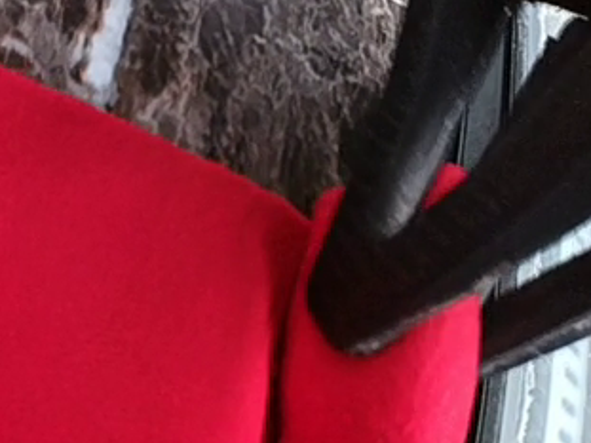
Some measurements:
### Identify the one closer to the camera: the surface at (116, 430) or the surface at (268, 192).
the surface at (116, 430)

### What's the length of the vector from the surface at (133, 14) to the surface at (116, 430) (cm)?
about 5.9 centimetres

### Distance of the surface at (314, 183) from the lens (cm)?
about 11.9 centimetres

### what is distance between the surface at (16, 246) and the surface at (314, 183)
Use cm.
about 6.1 centimetres

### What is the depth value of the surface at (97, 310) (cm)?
about 7.6 centimetres

